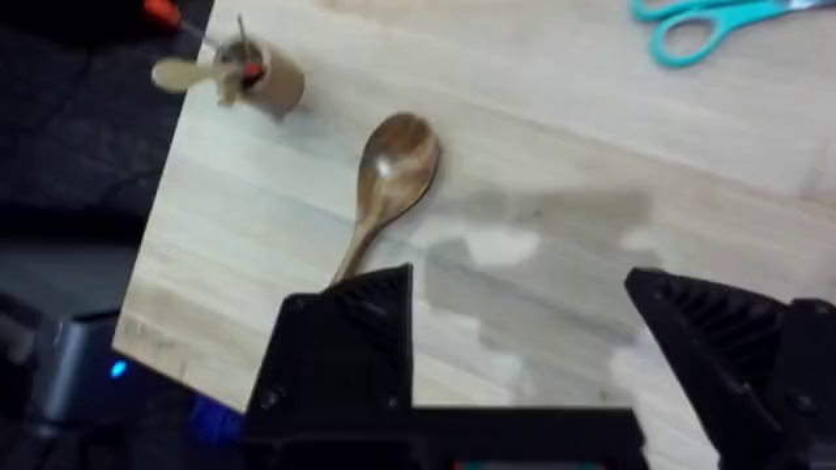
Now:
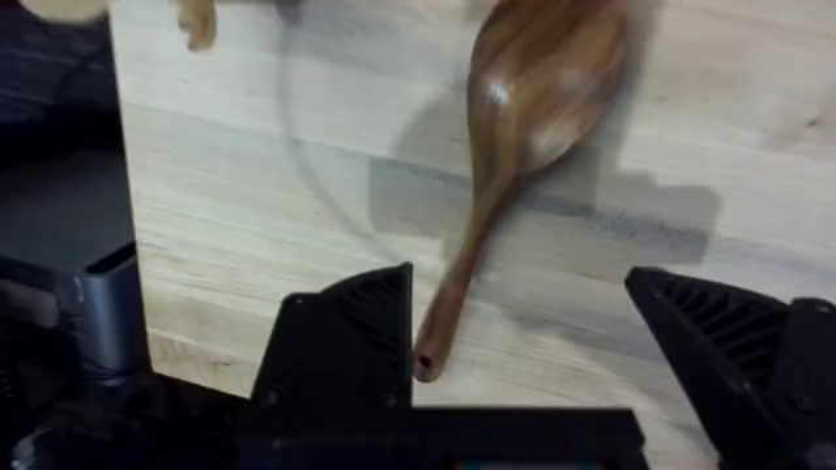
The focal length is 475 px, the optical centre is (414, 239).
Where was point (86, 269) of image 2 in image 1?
[72, 317]
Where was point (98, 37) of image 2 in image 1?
[155, 156]
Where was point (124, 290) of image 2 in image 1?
[95, 344]
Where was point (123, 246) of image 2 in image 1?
[110, 307]
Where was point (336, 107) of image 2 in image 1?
[293, 172]
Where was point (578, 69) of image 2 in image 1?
[418, 164]
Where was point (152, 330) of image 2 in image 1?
[124, 310]
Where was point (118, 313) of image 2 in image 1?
[80, 364]
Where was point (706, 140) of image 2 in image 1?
[486, 217]
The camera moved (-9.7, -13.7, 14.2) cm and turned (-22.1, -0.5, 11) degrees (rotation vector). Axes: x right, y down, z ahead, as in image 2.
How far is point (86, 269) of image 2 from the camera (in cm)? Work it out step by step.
Same point in image 1: (72, 317)
Lens distortion: small
With the camera's turn undone = (72, 317) rotated by (22.1, 0.5, -11) degrees = (86, 196)
Shift in y = 196 - 269 = -73 px
Pixels from centre = 196 - 239 = -43 px
Depth = (focal length * move down - pixels from centre * move ahead) / shift = (475 * (-13.7) - (-43) * 14.2) / (-73) = (-6507.5 - (-610.6)) / (-73) = -5896.9 / (-73) = 80.8 cm
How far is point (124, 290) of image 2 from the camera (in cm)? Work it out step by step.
Same point in image 1: (95, 344)
Lens distortion: small
With the camera's turn undone = (95, 344) rotated by (22.1, 0.5, -11) degrees = (119, 216)
Shift in y = 216 - 290 = -74 px
Pixels from centre = 216 - 239 = -23 px
Depth = (focal length * move down - pixels from centre * move ahead) / shift = (475 * (-13.7) - (-23) * 14.2) / (-74) = (-6507.5 - (-326.6)) / (-74) = -6180.9 / (-74) = 83.5 cm
